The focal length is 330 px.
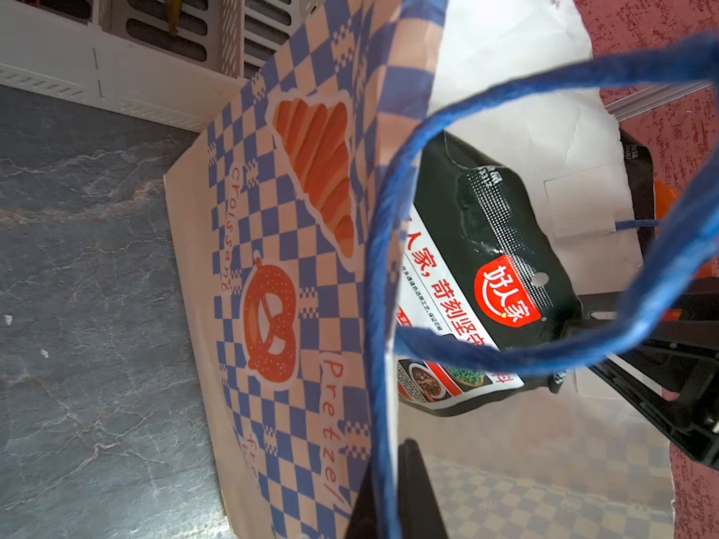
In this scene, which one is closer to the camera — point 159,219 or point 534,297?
point 534,297

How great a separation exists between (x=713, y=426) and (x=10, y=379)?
15.84 inches

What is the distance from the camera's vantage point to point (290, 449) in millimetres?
152

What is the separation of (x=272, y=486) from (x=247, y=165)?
0.145 metres

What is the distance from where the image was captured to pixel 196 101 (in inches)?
10.69

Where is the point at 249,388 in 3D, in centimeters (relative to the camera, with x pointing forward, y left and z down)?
(18.2, 5.5, 5.8)

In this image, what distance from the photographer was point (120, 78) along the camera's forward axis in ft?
0.815

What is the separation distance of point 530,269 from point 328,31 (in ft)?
0.457

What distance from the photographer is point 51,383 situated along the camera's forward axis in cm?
25.7

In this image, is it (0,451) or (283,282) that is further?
(0,451)

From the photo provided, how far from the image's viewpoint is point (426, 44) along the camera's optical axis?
77 millimetres

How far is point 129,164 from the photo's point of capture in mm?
290

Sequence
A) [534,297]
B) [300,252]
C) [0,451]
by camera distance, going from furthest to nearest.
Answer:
[0,451]
[534,297]
[300,252]

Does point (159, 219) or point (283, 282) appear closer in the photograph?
point (283, 282)

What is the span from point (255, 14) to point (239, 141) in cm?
26.5

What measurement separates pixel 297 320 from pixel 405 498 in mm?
81

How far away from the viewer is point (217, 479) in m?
0.302

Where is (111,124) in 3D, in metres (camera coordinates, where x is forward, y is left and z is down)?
(0.286, 0.193, -0.107)

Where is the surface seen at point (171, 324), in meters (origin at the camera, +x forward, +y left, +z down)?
(0.296, 0.152, 0.042)

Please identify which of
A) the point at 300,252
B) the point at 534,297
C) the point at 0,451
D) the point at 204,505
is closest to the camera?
the point at 300,252

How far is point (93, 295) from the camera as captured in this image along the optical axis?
0.272m

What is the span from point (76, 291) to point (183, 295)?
2.64 inches

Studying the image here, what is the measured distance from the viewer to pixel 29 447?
0.249m
